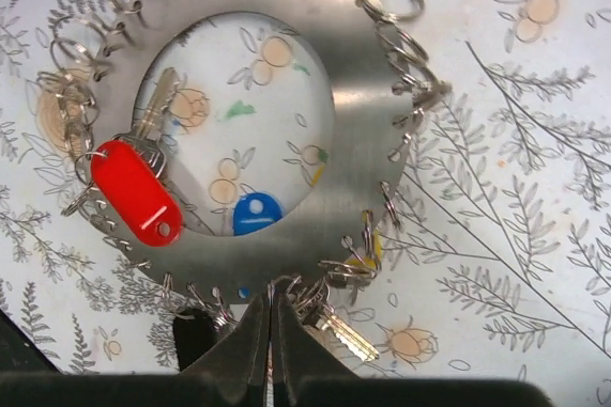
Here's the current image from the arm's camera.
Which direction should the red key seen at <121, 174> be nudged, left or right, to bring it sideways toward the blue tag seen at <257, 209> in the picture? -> right
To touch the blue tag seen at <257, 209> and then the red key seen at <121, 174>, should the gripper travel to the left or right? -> left
